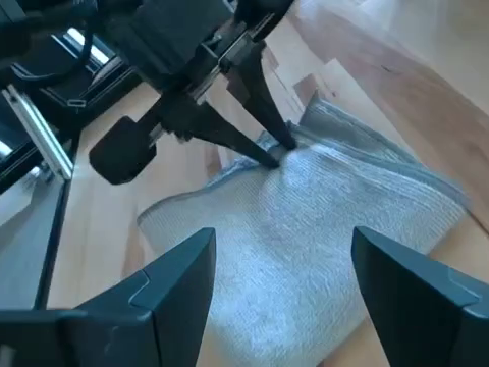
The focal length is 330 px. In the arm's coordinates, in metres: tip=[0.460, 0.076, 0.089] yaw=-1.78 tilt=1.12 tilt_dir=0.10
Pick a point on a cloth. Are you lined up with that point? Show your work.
Cloth: at (283, 213)
Where the gripper would land if lowered straight down: (372, 315)
Error right in the picture ≈ -0.043 m
Error up in the picture ≈ 0.074 m
Picture right, in the arm's axes = (cos(yaw), sin(yaw)) = (cos(-1.78), sin(-1.78)) = (-0.208, -0.978)
Picture up, in the arm's axes = (-sin(yaw), cos(yaw)) = (0.978, -0.208)
Move = error right * picture right + error up * picture up = -0.043 * (-0.208, -0.978) + 0.074 * (0.978, -0.208) = (0.081, 0.027) m
New position = tip + move = (0.460, 0.076) + (0.081, 0.027) = (0.541, 0.103) m
Distance to move = sqrt(0.081^2 + 0.027^2) = 0.085 m
Lined up (within 0.02 m)? 0.085 >= 0.02, so no
